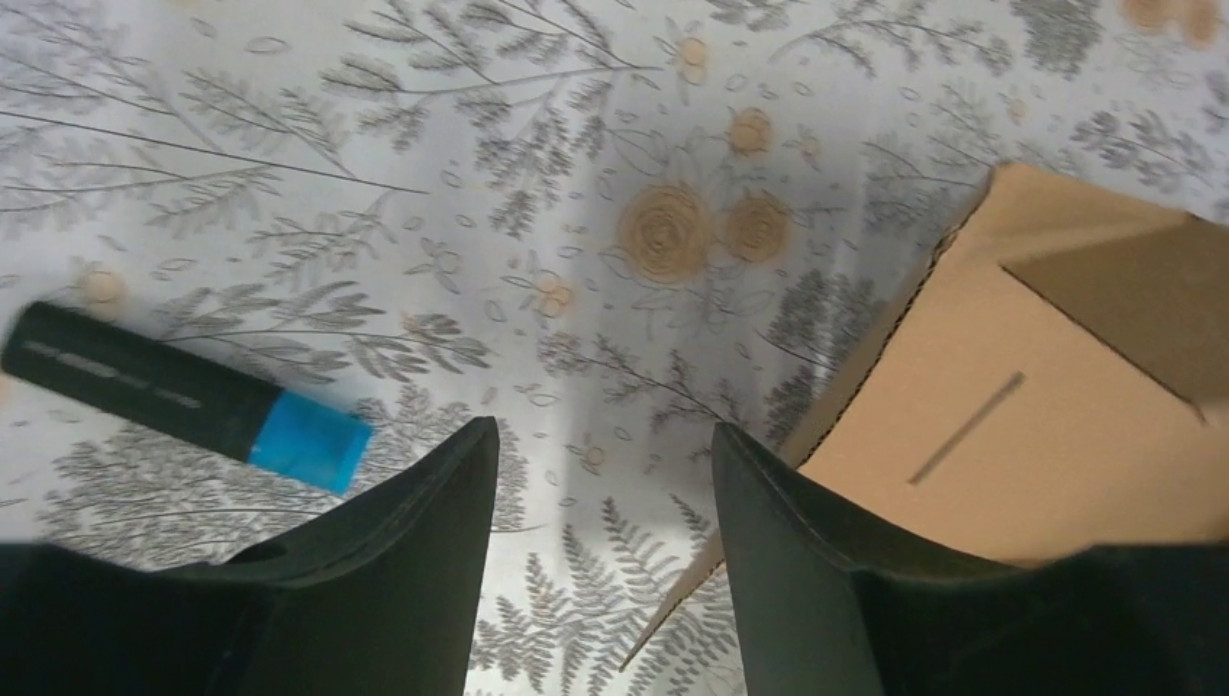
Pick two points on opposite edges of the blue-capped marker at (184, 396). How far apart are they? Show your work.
Real size: about 2.5 cm
Edges: (171, 434), (199, 357)
Apparent size = sqrt((199 - 171)^2 + (434 - 357)^2) = 82 px
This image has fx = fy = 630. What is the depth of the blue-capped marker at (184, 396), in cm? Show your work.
Depth = focal length * real size / apparent size = 630 * 2.5 / 82 = 19.2 cm
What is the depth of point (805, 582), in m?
0.079
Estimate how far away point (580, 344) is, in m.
0.243
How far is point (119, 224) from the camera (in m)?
0.193
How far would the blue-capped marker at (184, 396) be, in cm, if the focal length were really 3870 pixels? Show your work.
Depth = focal length * real size / apparent size = 3870 * 2.5 / 82 = 118.0 cm
